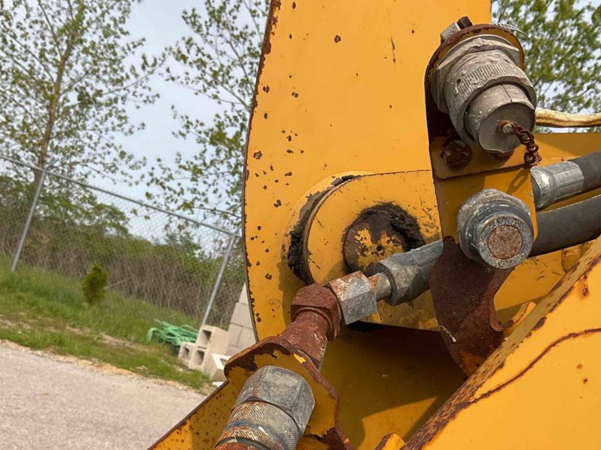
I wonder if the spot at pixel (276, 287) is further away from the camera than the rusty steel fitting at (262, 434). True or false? true
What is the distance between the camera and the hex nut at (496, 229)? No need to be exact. around 93 centimeters
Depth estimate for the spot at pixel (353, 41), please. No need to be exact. around 128 centimeters
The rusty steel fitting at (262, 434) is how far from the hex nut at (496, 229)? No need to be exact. around 28 centimeters
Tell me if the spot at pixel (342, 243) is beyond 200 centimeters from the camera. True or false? false
